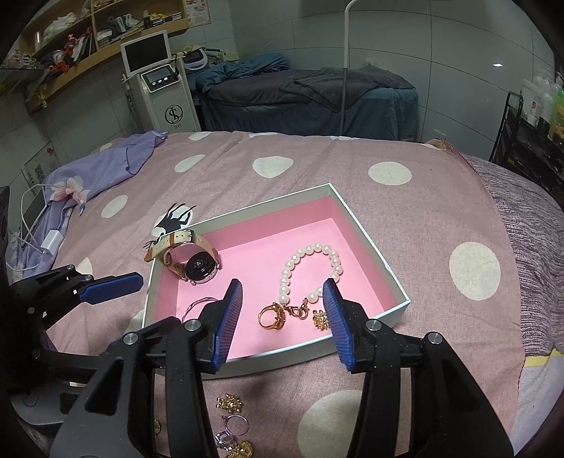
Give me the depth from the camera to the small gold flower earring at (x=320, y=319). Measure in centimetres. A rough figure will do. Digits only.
17
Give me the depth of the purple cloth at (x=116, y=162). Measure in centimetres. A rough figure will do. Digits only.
44
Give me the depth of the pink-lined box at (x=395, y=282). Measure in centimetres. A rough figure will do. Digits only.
13
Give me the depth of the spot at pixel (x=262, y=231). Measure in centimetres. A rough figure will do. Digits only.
25
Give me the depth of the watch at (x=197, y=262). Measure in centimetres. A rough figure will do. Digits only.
23
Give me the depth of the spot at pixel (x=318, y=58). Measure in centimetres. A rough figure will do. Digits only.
127
